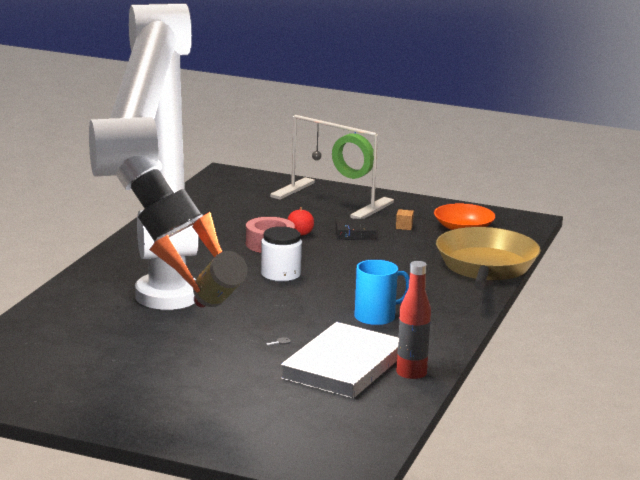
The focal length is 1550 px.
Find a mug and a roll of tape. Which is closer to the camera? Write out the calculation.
Mug: at (377, 291), depth: about 323.3 cm
Roll of tape: at (340, 161), depth: about 388.3 cm
Comparison: 323.3 < 388.3
Closer to the camera: mug
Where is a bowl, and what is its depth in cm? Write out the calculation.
Location: (463, 216)
Endpoints: (436, 217), (494, 217)
Size in the image = 494 - 436 = 58 px
Real size: about 14.2 cm
Distance = focal length * real size / size in the image = 1550 * 14.2 / 58 = 379.5 cm
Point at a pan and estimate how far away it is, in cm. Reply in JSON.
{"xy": [487, 253], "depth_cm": 364.5}
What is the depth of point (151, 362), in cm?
305.9
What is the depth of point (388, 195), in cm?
400.6
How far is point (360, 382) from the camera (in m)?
2.961
